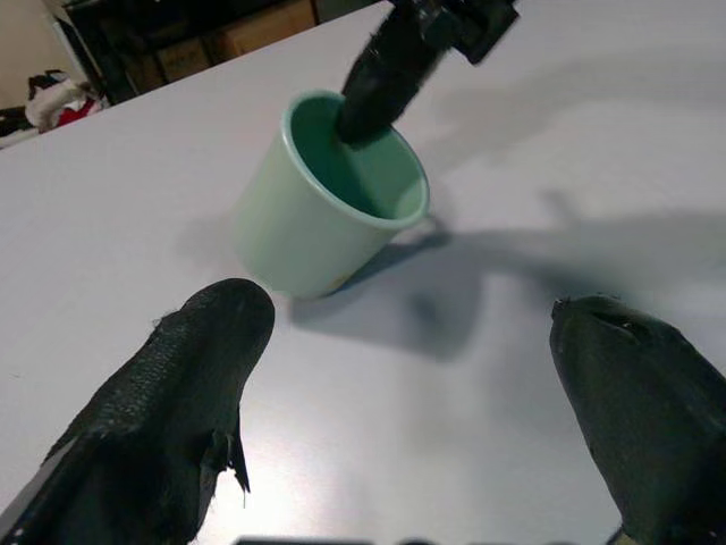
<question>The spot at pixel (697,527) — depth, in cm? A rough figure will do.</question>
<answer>6 cm</answer>
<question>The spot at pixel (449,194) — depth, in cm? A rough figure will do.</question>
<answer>31 cm</answer>
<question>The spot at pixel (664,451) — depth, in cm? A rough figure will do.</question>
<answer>7 cm</answer>
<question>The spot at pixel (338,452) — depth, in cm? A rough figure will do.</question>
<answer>20 cm</answer>
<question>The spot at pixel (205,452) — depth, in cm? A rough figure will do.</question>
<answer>7 cm</answer>
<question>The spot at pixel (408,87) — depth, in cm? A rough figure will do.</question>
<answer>21 cm</answer>
